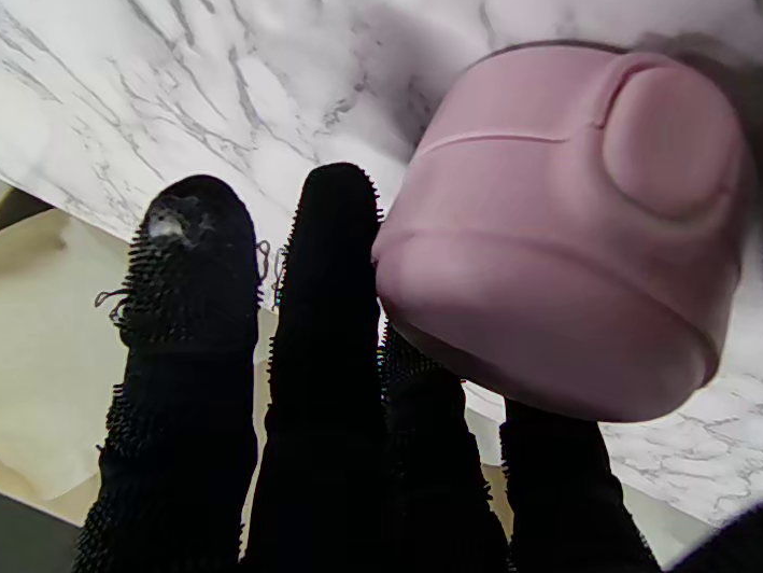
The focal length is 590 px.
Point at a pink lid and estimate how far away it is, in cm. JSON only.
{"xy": [568, 228], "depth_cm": 7.9}
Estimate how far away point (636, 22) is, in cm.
9.0
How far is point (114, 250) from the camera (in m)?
0.416
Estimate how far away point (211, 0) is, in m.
0.128
